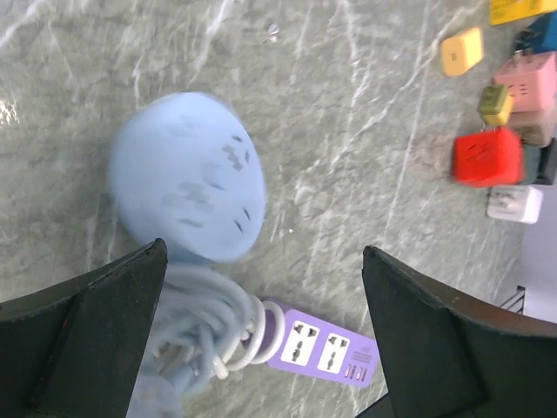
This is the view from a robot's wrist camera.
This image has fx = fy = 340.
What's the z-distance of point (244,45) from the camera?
Approx. 9.9 inches.
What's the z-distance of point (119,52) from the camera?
Approx. 8.0 inches.
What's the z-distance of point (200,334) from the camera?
Approx. 6.9 inches.
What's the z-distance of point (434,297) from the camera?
Approx. 3.5 inches.
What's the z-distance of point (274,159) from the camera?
Approx. 11.1 inches.
